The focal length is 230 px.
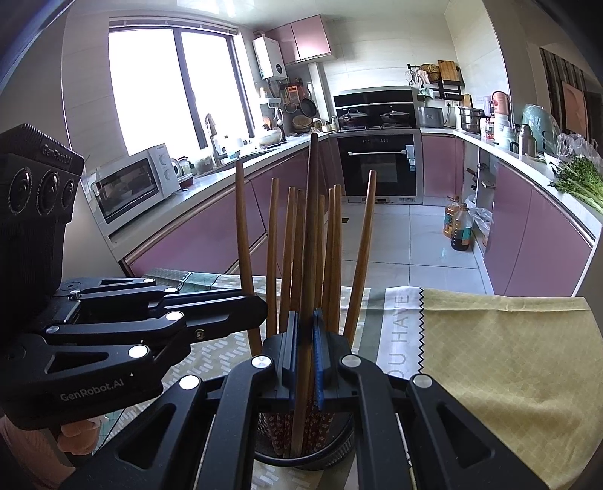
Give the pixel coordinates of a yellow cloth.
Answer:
[509,358]

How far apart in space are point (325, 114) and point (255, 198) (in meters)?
1.949

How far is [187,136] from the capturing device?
55.55 inches

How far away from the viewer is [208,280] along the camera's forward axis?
416 millimetres

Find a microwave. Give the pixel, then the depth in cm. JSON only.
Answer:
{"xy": [132, 185], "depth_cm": 70.2}

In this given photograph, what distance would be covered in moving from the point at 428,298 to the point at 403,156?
2112 mm

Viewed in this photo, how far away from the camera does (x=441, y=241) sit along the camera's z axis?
1582mm

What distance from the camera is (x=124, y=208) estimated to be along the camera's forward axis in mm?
686

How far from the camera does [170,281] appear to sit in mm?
446

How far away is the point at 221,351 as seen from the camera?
28.1cm

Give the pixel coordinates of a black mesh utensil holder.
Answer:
(335, 450)

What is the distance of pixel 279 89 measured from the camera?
6.897ft

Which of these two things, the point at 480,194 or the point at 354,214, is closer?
the point at 480,194

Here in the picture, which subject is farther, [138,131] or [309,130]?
[309,130]

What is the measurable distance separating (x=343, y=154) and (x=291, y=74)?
1335mm

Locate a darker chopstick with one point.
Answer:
(311,211)

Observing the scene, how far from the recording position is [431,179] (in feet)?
6.366

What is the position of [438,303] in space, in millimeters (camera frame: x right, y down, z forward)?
(173, 55, 257)

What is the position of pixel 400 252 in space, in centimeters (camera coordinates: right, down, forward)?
(70.7, -5.8, 159.0)

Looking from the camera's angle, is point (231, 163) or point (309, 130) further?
point (309, 130)

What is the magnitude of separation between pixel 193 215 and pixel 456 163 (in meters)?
2.215
